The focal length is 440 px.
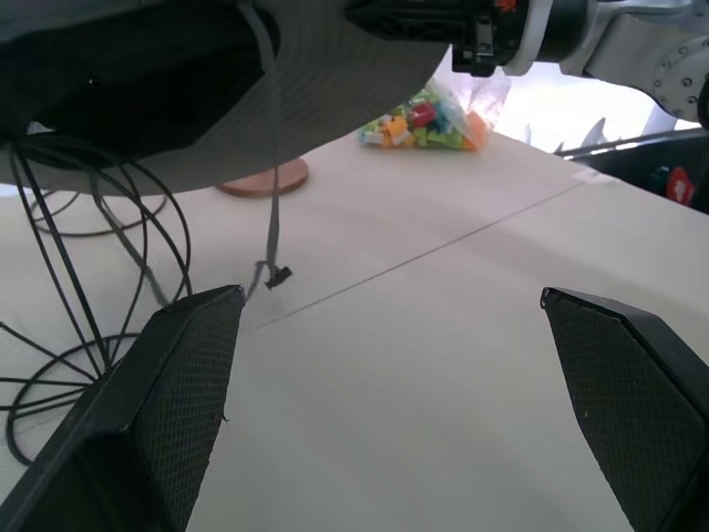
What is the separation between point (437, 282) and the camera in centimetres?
44.3

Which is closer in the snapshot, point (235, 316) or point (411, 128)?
point (235, 316)

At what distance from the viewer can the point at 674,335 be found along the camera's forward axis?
0.071 m

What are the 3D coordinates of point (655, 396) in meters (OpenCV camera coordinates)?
(0.046, 0.019, 0.065)

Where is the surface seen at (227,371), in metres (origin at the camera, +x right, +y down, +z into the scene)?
(-0.026, 0.021, 0.090)

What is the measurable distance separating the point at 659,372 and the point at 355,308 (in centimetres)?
34.1

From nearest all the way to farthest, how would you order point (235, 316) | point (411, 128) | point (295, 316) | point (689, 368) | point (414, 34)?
point (689, 368) < point (235, 316) < point (414, 34) < point (295, 316) < point (411, 128)

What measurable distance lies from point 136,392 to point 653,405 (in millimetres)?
75

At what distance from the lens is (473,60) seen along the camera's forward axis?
25.1 centimetres

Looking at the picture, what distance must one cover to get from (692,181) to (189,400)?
107.7 cm

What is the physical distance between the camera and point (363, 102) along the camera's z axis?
27.6 cm

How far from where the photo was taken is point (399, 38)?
234mm

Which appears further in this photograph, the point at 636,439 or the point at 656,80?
the point at 656,80

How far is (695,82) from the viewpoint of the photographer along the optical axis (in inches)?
10.13

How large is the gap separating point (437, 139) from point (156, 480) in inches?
27.97

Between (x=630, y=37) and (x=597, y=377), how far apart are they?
10.94 inches

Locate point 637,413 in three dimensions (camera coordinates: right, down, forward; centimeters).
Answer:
(4.5, 2.3, 6.9)

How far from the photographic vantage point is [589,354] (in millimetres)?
83

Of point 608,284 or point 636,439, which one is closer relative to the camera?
point 636,439

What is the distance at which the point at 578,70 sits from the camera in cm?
29.0

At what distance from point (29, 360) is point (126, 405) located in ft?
1.193

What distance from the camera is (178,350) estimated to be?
67 mm

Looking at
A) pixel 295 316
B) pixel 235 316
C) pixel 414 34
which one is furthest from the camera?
pixel 295 316
